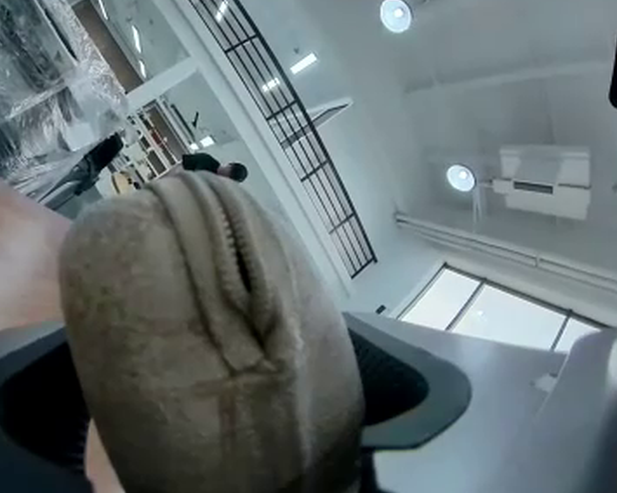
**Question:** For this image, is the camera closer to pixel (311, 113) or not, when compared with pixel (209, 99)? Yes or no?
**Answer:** no

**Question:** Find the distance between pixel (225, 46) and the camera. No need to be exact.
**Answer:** 11 ft

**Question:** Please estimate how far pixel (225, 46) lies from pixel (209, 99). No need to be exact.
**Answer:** 3 ft

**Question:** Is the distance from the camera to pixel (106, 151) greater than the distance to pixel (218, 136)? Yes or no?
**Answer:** no

